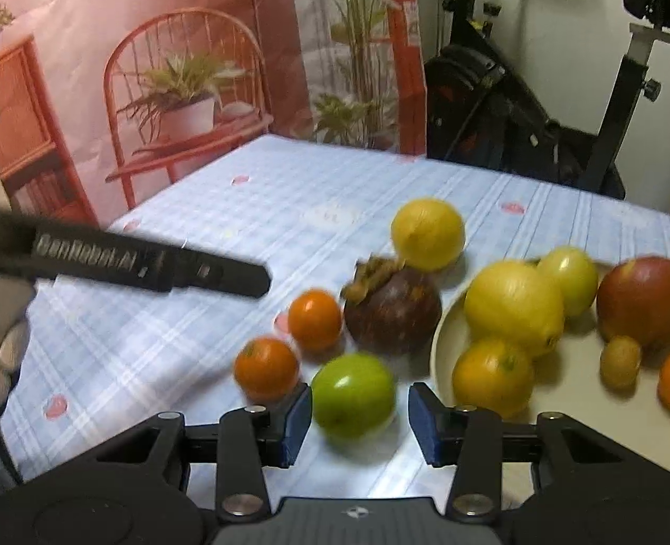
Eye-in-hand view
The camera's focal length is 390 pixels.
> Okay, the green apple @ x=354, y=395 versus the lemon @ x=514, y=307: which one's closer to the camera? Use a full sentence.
The green apple @ x=354, y=395 and the lemon @ x=514, y=307 differ in depth, and the closer of them is the green apple.
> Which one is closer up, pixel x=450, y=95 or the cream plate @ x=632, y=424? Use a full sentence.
Of the two, pixel x=450, y=95 and the cream plate @ x=632, y=424, the one nearest the camera is the cream plate @ x=632, y=424.
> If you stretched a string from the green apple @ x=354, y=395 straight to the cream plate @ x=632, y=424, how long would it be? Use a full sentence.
The distance from the green apple @ x=354, y=395 to the cream plate @ x=632, y=424 is 0.162 m.
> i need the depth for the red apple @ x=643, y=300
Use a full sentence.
From the viewpoint of this photo, the red apple @ x=643, y=300 is 0.173 m away.
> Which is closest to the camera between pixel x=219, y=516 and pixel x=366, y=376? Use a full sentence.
Between pixel x=219, y=516 and pixel x=366, y=376, the one closer to the camera is pixel x=219, y=516.
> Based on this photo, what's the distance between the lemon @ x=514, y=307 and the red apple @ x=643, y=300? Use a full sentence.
The distance separating the lemon @ x=514, y=307 and the red apple @ x=643, y=300 is roughly 0.085 m.
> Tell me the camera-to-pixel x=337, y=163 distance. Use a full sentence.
The camera sees pixel x=337, y=163 at a depth of 0.516 m.
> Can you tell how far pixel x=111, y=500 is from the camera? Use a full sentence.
The camera is separated from pixel x=111, y=500 by 0.050 m.
